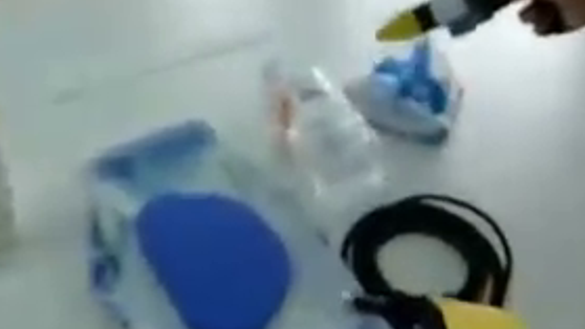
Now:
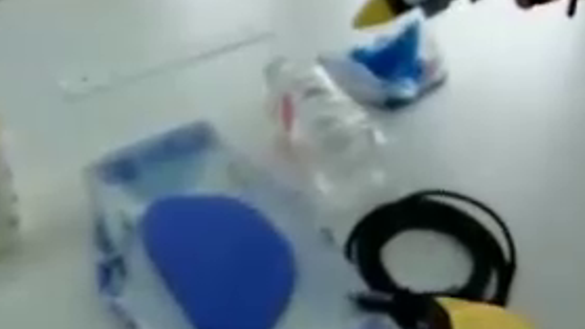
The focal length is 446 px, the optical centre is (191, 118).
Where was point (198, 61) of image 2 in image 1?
[196, 62]
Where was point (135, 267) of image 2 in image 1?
[129, 265]
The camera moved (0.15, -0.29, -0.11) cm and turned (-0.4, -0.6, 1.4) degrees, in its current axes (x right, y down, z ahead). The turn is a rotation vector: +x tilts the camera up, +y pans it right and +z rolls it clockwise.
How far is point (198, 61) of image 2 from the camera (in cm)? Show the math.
In image 1: (196, 62)
Lens distortion: small
With the camera's turn undone = (196, 62) rotated by (0.4, 0.6, -1.4) degrees = (199, 59)
Parallax in y = 59 − 61 = -2 px, too small to triangulate
Depth by eye ≈ 51.3 cm
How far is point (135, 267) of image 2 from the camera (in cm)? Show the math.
In image 1: (129, 265)
Lens distortion: too large to triangulate
Depth by eye ≈ 24.5 cm
